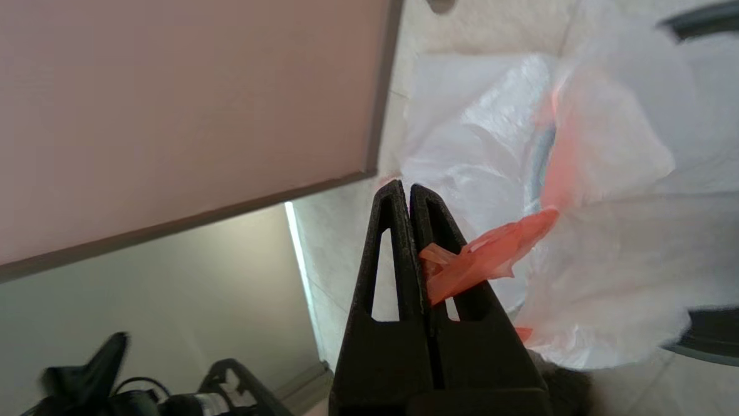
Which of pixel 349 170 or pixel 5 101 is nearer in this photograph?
pixel 5 101

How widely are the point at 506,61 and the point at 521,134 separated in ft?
0.33

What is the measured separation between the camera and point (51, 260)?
49.3 cm

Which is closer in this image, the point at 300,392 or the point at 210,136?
the point at 210,136

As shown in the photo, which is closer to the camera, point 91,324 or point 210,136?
point 210,136

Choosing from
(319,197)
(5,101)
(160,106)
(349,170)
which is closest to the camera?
(5,101)

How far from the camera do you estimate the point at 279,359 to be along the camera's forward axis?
123.5cm

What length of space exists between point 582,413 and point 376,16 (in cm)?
74.5

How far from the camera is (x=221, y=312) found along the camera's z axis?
106.0 cm

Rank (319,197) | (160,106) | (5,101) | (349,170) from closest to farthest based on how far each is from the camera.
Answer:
(5,101) → (160,106) → (349,170) → (319,197)

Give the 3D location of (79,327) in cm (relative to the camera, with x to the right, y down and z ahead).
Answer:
(-60.9, 25.1, 84.1)

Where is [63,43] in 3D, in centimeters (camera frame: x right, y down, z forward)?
(-31.8, -17.1, 42.1)

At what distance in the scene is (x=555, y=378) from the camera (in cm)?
64.2

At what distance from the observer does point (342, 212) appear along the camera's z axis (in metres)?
1.00

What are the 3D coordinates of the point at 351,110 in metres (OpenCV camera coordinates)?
(-0.035, -0.183, 0.760)

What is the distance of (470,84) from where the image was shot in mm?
572

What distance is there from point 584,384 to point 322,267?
2.280 feet

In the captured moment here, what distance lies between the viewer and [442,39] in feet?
2.29

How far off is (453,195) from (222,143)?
347 millimetres

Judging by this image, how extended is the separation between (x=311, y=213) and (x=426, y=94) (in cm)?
53.8

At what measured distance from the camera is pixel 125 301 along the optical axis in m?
0.89

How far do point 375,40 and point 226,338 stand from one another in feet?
2.79

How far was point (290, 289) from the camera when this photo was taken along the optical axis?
1198 millimetres
